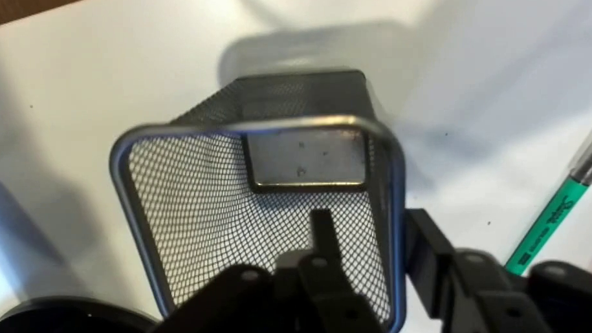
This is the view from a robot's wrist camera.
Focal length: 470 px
Depth comparison of point [29, 297] and point [220, 39]: the farther is point [29, 297].
Straight-line distance, the green marker at [563, 203] to the stationary holder at [252, 220]: 18 cm.
Out of the green marker at [563, 203] and point [444, 256], the one further from the camera is the green marker at [563, 203].
The stationary holder at [252, 220] has a depth from the camera of 27 cm.
Point [105, 107] lies at roughly 27 cm from the camera.
